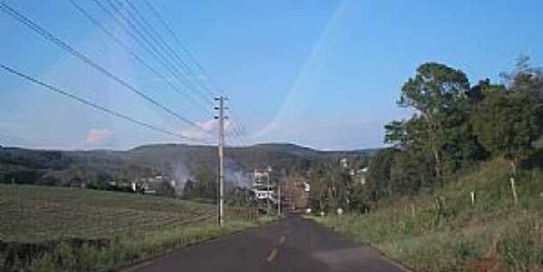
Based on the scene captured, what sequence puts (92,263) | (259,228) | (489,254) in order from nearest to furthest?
(489,254) → (92,263) → (259,228)

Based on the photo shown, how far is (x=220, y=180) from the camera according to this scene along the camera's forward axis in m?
61.2

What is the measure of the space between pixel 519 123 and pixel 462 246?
3459cm

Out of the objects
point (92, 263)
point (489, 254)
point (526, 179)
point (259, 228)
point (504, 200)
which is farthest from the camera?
point (259, 228)

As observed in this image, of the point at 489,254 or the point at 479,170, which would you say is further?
the point at 479,170

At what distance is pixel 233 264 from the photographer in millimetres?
20844

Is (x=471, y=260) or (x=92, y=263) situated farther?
(x=92, y=263)

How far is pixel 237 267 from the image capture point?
19.4 m

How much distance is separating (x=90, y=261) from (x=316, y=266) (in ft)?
21.2

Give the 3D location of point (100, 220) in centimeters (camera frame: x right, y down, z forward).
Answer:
(-1354, 672, 5578)

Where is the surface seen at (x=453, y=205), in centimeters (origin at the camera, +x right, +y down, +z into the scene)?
(1082, 411, 4172)

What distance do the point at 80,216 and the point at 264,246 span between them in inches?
1186

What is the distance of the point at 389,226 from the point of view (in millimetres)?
38156

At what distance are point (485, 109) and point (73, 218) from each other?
32689 millimetres

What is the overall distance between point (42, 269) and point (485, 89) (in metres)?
60.1

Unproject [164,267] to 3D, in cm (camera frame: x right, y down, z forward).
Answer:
(-304, 370, 1991)

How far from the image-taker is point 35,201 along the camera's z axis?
64688mm

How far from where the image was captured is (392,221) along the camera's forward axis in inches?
1597

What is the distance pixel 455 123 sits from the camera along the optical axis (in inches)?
2808

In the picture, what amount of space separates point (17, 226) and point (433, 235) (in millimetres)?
27553

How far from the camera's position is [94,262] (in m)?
20.2

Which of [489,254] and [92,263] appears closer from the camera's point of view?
[489,254]

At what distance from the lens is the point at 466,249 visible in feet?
58.6
